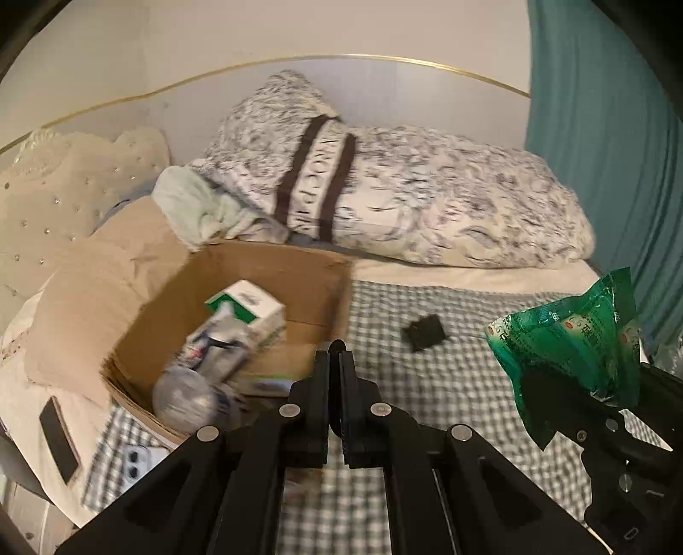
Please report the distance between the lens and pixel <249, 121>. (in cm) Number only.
64.3

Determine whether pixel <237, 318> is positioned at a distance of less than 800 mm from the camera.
Yes.

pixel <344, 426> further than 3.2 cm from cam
Yes.

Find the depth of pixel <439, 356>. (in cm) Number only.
39.7

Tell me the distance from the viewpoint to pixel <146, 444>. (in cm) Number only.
25.2

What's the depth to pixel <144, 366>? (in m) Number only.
0.247

